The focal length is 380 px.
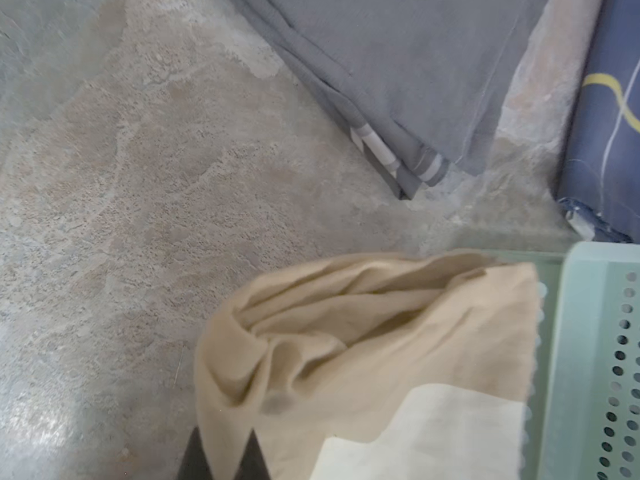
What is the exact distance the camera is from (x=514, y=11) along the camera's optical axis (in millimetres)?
287

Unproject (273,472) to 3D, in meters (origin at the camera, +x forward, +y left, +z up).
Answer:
(0.159, 0.020, -0.087)

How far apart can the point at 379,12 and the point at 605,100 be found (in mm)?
273

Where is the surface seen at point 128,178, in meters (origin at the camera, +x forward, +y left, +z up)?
(0.179, 0.098, 0.029)

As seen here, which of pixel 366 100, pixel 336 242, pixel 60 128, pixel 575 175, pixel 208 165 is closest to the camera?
pixel 60 128

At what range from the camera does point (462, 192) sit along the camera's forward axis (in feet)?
1.075

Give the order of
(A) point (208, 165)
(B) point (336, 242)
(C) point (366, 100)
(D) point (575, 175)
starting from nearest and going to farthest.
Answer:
(A) point (208, 165) → (C) point (366, 100) → (B) point (336, 242) → (D) point (575, 175)

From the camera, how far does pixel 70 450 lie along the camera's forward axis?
0.181 m

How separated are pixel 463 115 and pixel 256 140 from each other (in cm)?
13.5

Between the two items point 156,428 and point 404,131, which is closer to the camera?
point 156,428

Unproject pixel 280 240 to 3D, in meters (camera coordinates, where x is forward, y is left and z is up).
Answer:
(0.236, 0.026, 0.000)

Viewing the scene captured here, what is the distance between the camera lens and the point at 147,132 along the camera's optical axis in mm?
181

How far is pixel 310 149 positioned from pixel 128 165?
0.109m

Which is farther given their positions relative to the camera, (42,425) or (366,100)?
(366,100)

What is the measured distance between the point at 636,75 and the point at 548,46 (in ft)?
0.364

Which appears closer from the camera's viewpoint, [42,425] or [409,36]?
[42,425]

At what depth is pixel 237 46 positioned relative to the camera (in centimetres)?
20.2

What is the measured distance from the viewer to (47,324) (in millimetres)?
166

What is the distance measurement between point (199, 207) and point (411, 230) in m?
0.161

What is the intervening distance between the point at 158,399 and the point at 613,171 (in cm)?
44.0

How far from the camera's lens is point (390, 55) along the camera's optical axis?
0.237 metres

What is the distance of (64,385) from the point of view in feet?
0.573

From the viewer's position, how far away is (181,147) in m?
0.193
